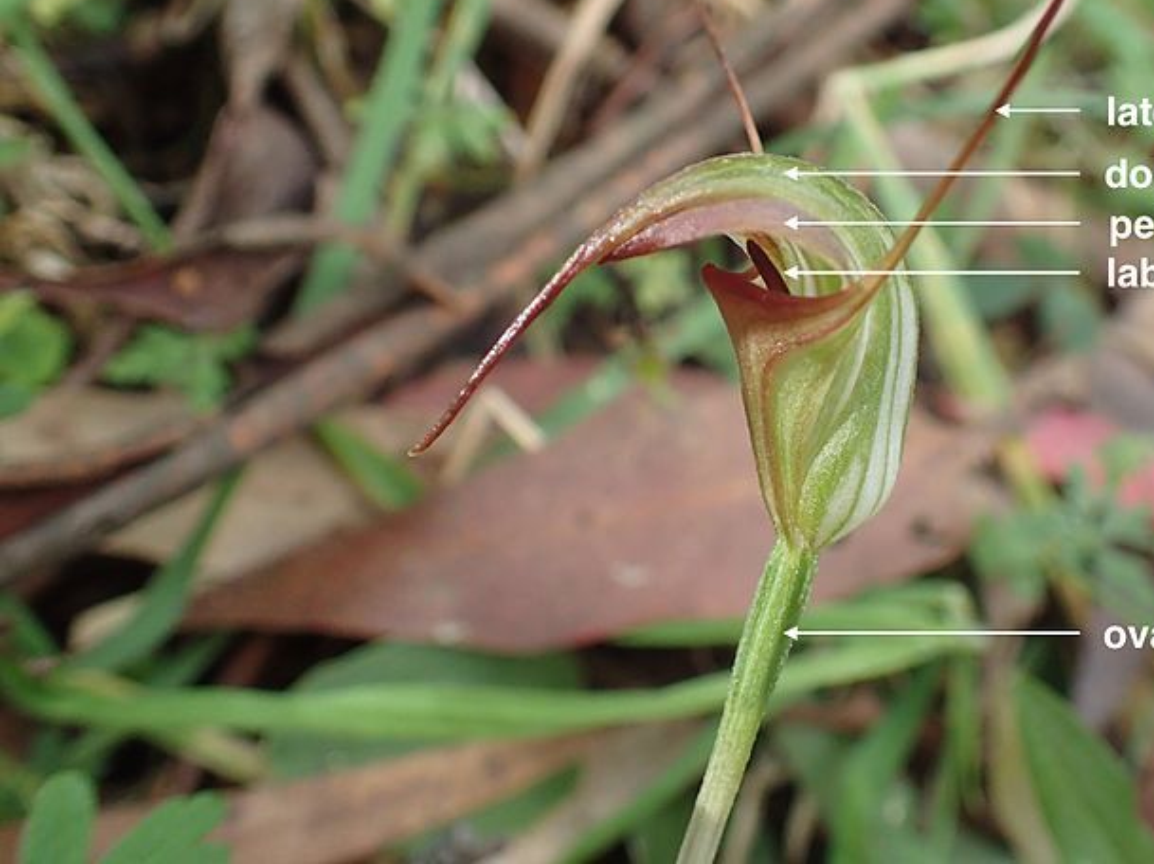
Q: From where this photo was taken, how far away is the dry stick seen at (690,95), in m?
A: 0.279 m
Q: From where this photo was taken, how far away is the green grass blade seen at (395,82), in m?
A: 0.266 m
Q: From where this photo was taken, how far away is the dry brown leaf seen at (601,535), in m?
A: 0.249 m
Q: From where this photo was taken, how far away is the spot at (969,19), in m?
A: 0.323 m
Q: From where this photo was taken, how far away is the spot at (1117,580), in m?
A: 0.261 m
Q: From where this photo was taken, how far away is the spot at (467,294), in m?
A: 0.256 m
